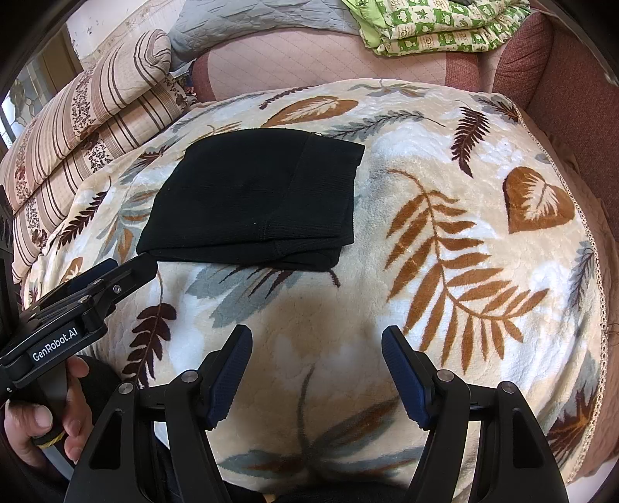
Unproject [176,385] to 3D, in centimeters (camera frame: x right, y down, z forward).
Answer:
(-4.9, 4.2, 6.6)

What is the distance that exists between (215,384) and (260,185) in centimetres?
15.4

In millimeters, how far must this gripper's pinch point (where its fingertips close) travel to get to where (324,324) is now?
34

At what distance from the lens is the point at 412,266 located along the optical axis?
157mm

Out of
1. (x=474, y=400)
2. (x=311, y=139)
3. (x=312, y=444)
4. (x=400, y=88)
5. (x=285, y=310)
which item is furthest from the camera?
(x=400, y=88)

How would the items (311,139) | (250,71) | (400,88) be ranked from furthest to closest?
1. (250,71)
2. (400,88)
3. (311,139)

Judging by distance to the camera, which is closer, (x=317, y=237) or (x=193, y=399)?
(x=193, y=399)

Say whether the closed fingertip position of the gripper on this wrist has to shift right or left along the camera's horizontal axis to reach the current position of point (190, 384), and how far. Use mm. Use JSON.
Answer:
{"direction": "left", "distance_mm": 45}

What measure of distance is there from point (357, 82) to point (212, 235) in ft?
1.603

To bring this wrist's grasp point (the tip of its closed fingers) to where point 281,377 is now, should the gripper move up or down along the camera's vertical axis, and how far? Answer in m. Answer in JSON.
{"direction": "down", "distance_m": 0.039}

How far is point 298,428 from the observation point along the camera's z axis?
134 millimetres

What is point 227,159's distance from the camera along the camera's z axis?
0.195 m

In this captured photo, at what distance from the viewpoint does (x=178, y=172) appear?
8.24 inches

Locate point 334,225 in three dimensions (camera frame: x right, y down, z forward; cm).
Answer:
(1.3, -2.8, 15.7)

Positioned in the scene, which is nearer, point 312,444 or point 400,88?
point 312,444

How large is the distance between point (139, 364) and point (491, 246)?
0.342 m

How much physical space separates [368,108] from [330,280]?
30.8 centimetres

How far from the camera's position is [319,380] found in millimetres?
145

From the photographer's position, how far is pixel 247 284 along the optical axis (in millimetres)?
190

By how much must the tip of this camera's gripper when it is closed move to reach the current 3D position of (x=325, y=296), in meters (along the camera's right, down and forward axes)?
(0.006, -0.015, 0.044)

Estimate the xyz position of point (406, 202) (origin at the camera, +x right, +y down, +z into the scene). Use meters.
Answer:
(0.072, -0.051, 0.176)

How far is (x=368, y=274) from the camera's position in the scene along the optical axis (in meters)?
0.169

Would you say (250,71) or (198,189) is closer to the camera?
(198,189)

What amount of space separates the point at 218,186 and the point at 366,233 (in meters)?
0.132

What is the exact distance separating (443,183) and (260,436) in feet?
0.872

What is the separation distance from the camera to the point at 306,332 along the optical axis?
16.2cm

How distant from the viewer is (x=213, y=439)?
0.138m
